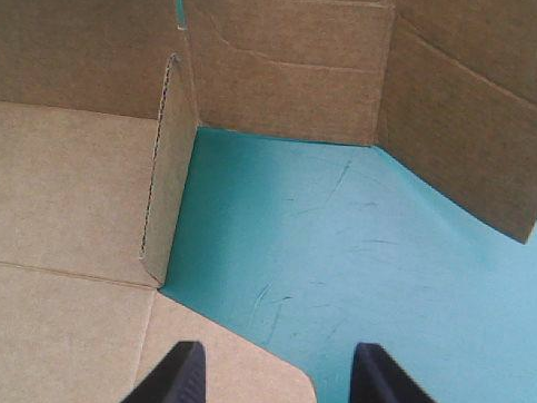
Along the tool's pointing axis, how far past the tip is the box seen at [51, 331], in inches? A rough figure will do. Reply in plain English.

Only counting the approach direction, the box seen at [51, 331] is forward of the fingertip plane by 6 in.

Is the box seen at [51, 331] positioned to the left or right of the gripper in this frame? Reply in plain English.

To reach the box seen at [51, 331], the hand has to go left.

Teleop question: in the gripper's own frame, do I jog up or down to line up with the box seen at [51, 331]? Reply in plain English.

In the gripper's frame, pointing straight at the box seen at [51, 331] requires the gripper to move down.

